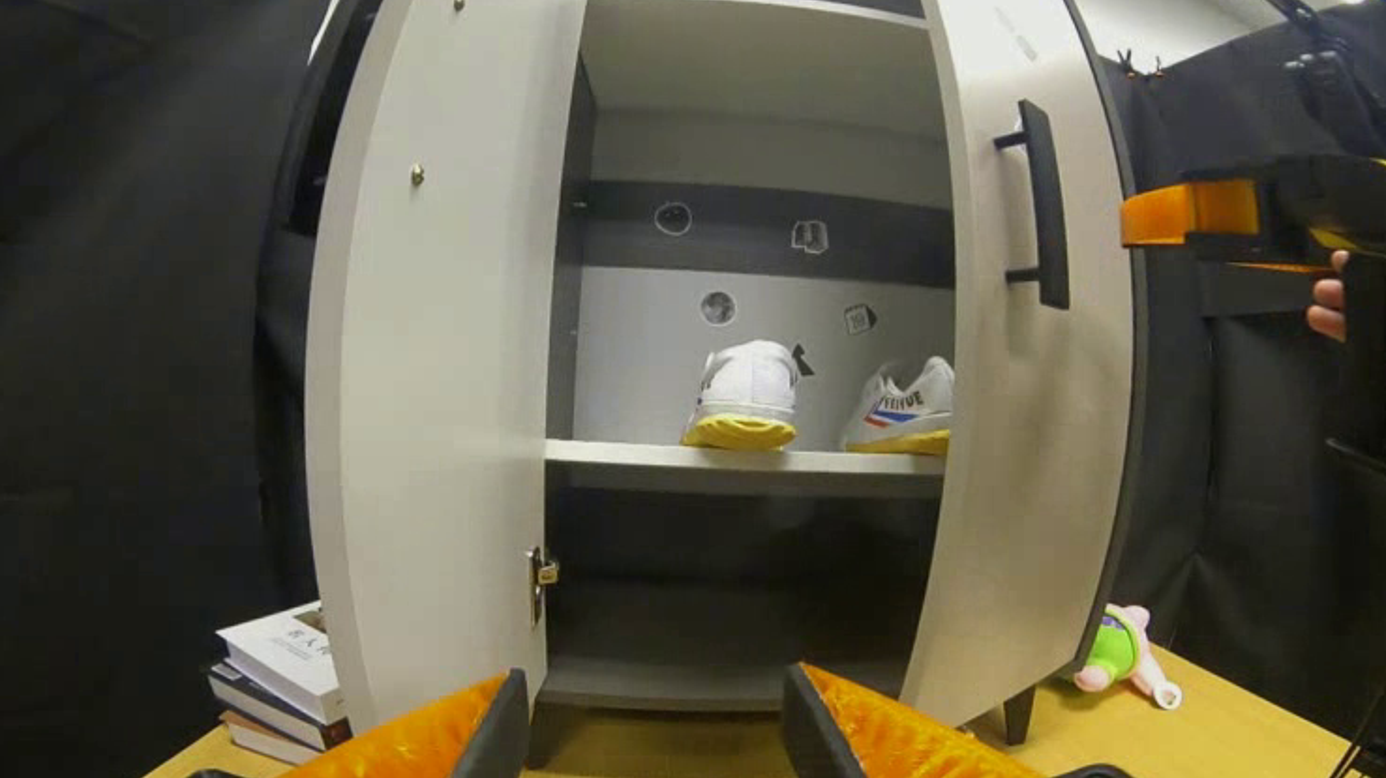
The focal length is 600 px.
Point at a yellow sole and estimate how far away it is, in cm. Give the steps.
Location: (724, 432)
Opposite edges: (685, 433), (794, 433)
Size in pixels = 794 − 685 = 109 px
Real size ≈ 7.1 cm
Distance = focal length × real size / size in pixels = 600 × 7.1 / 109 = 39.1 cm
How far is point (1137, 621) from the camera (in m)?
0.502
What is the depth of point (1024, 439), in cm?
28.2
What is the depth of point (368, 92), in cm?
15.1
